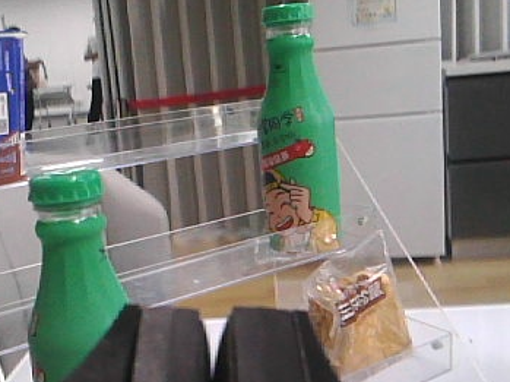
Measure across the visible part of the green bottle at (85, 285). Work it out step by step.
Actual size ~ 4.7 cm
Endpoints: (40, 285), (120, 285)
Size in the image = 120 - 40 = 80 px
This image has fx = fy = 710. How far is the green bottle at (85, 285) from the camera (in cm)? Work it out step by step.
Depth = focal length * actual size / size in the image = 710 * 4.7 / 80 = 41.7 cm
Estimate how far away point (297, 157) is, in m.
0.567
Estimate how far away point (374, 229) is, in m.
0.611
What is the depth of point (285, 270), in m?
0.592
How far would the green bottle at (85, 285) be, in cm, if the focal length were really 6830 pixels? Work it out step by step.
Depth = focal length * actual size / size in the image = 6830 * 4.7 / 80 = 401.3 cm
